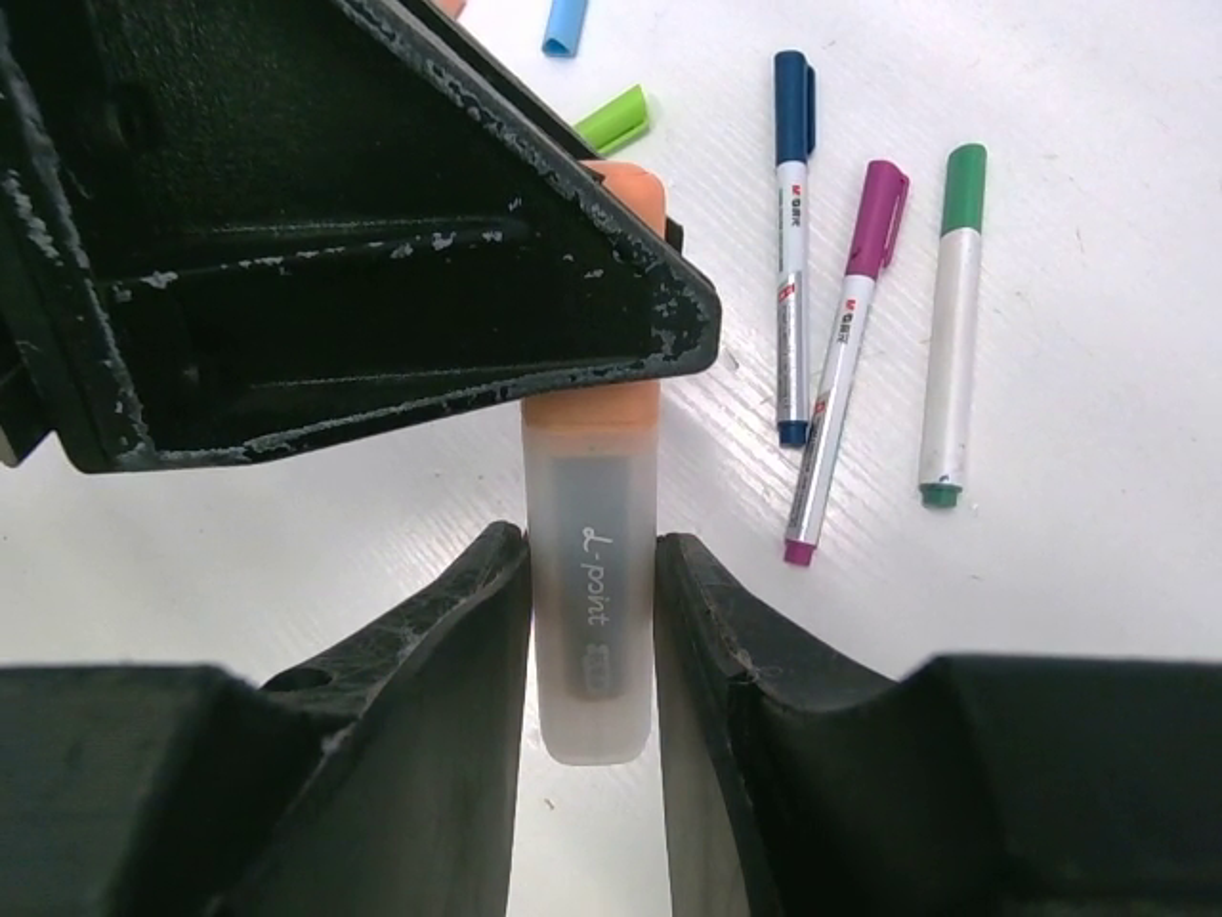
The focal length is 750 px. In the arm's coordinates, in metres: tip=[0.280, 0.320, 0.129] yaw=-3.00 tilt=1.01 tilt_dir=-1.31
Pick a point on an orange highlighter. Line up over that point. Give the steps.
Orange highlighter: at (592, 438)
Spot straight below the gripper: (593, 546)
Offset right in the picture ~ 0.007 m
Offset up in the picture ~ 0.017 m
Picture right, in the arm's axes = (cos(yaw), sin(yaw)) = (cos(-3.00), sin(-3.00)) = (-0.990, -0.141)
Picture up, in the arm's axes = (-sin(yaw), cos(yaw)) = (0.141, -0.990)
Move = offset right * picture right + offset up * picture up = 0.007 * (-0.990, -0.141) + 0.017 * (0.141, -0.990) = (-0.005, -0.018) m
Target = tip + move = (0.280, 0.320) + (-0.005, -0.018) = (0.275, 0.302) m
Distance to move = sqrt((-0.005)**2 + (-0.018)**2) = 0.019 m
Lined up before moving (within 0.02 m)? 0.019 < 0.02, so yes
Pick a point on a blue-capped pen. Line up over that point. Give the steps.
Blue-capped pen: at (791, 71)
Spot straight below the gripper: (593, 546)
Offset right in the picture ~ 0.049 m
Offset up in the picture ~ 0.168 m
Picture right, in the arm's axes = (cos(yaw), sin(yaw)) = (cos(-3.00), sin(-3.00)) = (-0.990, -0.141)
Picture up, in the arm's axes = (-sin(yaw), cos(yaw)) = (0.141, -0.990)
Move = offset right * picture right + offset up * picture up = 0.049 * (-0.990, -0.141) + 0.168 * (0.141, -0.990) = (-0.025, -0.173) m
Target = tip + move = (0.280, 0.320) + (-0.025, -0.173) = (0.255, 0.147) m
Distance to move = sqrt((-0.025)**2 + (-0.173)**2) = 0.175 m
Lined up before moving (within 0.02 m)? 0.175 >= 0.02, so no
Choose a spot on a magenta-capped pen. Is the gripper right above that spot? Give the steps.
Magenta-capped pen: at (884, 191)
Spot straight below the gripper: (593, 546)
Offset right in the picture ~ 0.079 m
Offset up in the picture ~ 0.120 m
Picture right, in the arm's axes = (cos(yaw), sin(yaw)) = (cos(-3.00), sin(-3.00)) = (-0.990, -0.141)
Picture up, in the arm's axes = (-sin(yaw), cos(yaw)) = (0.141, -0.990)
Move = offset right * picture right + offset up * picture up = 0.079 * (-0.990, -0.141) + 0.120 * (0.141, -0.990) = (-0.061, -0.130) m
Target = tip + move = (0.280, 0.320) + (-0.061, -0.130) = (0.219, 0.190) m
Distance to move = sqrt((-0.061)**2 + (-0.130)**2) = 0.144 m
Lined up (within 0.02 m)? 0.144 >= 0.02, so no
